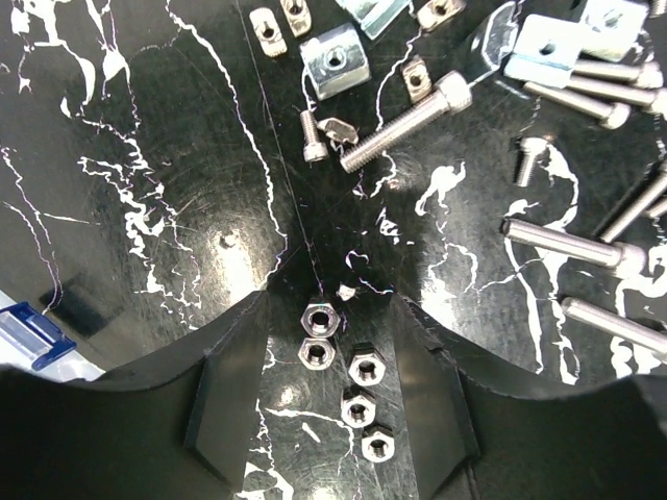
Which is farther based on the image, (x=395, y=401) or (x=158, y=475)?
(x=395, y=401)

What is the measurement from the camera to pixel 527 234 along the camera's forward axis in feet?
0.478

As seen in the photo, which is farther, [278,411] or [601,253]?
[278,411]

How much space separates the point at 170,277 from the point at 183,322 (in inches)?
0.76

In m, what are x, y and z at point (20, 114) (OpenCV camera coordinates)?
(-0.115, -0.051, 0.147)

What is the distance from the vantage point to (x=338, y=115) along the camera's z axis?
0.144 meters

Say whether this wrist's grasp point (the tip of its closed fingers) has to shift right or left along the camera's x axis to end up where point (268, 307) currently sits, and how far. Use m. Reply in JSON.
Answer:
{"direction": "left", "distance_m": 0.022}

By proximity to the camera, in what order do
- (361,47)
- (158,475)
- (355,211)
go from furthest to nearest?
(355,211), (361,47), (158,475)

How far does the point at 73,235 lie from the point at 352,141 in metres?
0.114

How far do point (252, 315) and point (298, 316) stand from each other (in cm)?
4.4

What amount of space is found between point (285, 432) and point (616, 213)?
158 millimetres

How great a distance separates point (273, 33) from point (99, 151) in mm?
77

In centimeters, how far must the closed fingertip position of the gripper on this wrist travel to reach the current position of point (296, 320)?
2.0

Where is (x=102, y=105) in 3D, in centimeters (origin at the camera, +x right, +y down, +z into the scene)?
(-8.4, -5.4, 14.6)

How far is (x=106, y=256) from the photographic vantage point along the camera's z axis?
0.158 m

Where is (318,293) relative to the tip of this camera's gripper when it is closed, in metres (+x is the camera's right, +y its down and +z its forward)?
(-0.005, -0.004, 0.010)

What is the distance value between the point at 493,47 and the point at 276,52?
69 millimetres

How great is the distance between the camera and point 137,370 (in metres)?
0.075

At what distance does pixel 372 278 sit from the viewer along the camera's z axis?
0.517 feet

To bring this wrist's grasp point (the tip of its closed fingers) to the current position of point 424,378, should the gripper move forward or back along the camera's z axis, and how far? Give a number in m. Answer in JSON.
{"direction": "back", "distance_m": 0.051}

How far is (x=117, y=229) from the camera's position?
0.156 metres

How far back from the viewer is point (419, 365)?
105mm

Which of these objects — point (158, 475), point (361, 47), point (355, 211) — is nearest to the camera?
point (158, 475)

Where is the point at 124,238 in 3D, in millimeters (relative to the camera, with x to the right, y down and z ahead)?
(-81, -6, 156)

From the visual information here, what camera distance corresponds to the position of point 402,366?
127 millimetres

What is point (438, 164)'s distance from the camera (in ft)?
0.483

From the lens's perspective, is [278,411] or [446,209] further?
[278,411]
